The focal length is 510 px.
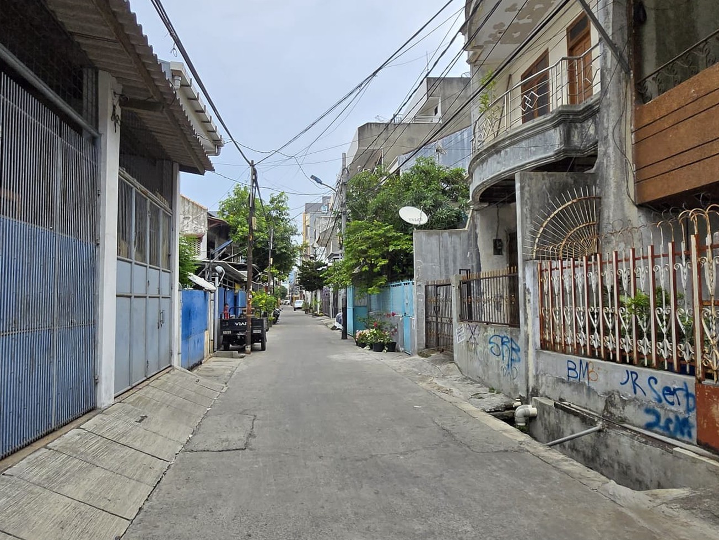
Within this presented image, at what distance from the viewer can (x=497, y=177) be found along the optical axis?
411 inches

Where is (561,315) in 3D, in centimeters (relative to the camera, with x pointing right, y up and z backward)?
(279, -64, -737)

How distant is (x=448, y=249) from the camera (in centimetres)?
1550

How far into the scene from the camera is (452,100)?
87.2ft

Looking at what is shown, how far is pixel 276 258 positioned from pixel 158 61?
28.9 metres

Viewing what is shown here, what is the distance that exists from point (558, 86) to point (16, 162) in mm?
10265

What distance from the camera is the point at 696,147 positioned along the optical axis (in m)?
6.96

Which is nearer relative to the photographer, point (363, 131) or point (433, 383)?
point (433, 383)

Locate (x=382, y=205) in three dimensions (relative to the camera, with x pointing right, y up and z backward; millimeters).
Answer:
(837, 2516, -19934)

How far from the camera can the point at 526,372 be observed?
26.7 ft

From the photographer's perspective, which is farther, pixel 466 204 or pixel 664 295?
pixel 466 204

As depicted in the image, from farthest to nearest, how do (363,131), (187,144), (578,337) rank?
(363,131)
(187,144)
(578,337)

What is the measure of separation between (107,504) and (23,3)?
4.76 meters

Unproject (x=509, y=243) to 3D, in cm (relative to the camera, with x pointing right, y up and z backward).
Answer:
(375, 67, -1319)

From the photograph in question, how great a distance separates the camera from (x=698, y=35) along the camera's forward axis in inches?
311

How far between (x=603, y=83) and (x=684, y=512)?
675 cm

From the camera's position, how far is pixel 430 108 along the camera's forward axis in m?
30.2

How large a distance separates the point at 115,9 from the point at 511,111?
28.3ft

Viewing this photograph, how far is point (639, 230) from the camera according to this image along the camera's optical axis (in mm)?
7957

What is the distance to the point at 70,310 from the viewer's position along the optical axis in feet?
17.7

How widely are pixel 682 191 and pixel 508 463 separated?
444 centimetres

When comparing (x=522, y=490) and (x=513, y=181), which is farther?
(x=513, y=181)

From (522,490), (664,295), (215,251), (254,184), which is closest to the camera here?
(522,490)
